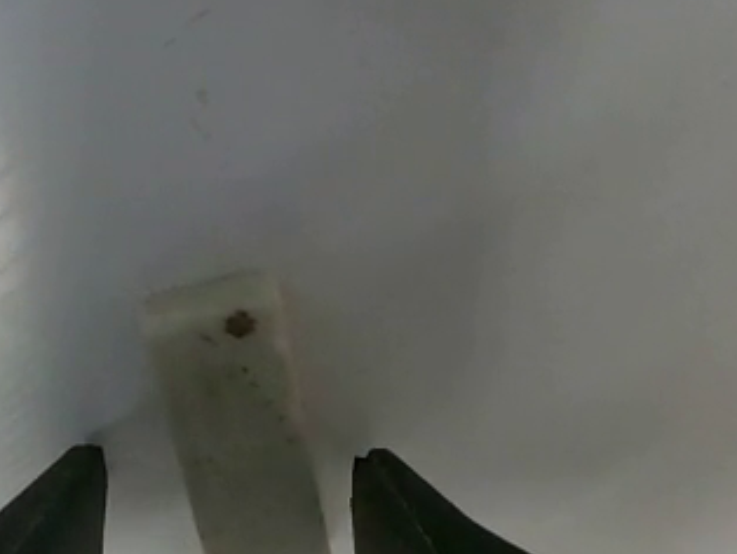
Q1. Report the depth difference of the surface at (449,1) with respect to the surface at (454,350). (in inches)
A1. -0.8 inches

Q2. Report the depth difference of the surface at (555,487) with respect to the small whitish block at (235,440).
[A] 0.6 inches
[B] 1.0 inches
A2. B

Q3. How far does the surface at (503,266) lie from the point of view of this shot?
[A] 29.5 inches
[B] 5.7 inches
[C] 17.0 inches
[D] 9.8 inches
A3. B

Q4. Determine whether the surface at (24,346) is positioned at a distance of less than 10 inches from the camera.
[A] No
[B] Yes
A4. B

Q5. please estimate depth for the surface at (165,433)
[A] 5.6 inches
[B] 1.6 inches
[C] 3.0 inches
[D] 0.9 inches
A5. A

